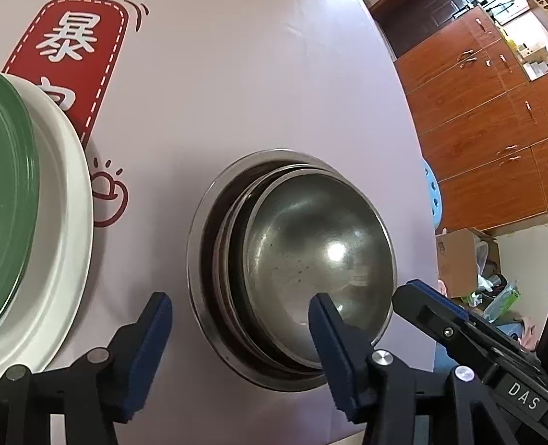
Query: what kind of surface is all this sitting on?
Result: a smooth, pale pinkish-grey tabletop
Query: In terms of depth, which comes first from the camera: the spot at pixel (422,45) or the shiny metal bowls at pixel (301,264)?
Result: The shiny metal bowls at pixel (301,264) are nearer.
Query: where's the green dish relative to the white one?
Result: on top of it
Query: whats closer to the camera the table at pixel (263,58) or the point at pixel (71,245)
Result: Pretty sure it's the point at pixel (71,245).
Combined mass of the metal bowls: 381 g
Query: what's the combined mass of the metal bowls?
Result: The metal bowls have a combined mass of 381 g.
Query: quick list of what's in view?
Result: Nested metal bowls, a white round dish with a green one on it, a red label with white characters, black gripper fingers, wooden drawers and an open cardboard box.
